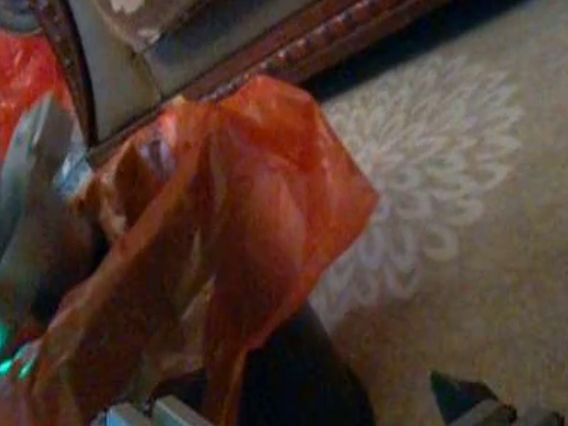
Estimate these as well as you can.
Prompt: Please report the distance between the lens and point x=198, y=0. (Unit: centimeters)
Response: 75.3cm

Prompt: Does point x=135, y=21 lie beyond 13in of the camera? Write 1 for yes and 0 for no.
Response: 1

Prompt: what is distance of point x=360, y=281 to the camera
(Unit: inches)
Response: 22.8in

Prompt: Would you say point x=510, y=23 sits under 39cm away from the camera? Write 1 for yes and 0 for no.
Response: 0

